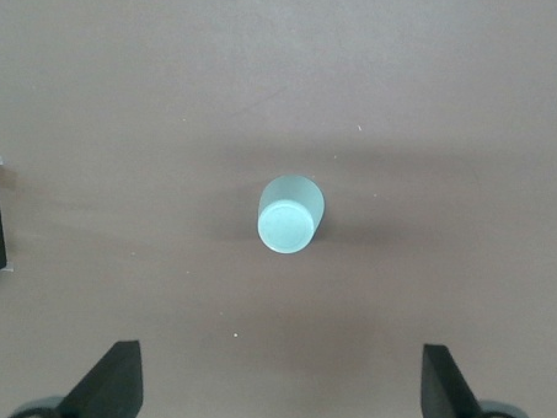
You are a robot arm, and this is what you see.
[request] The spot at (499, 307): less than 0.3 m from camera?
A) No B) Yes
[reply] A
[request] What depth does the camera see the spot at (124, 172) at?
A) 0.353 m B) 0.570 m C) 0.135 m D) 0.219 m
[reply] B
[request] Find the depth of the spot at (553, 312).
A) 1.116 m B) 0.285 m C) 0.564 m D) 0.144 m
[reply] C
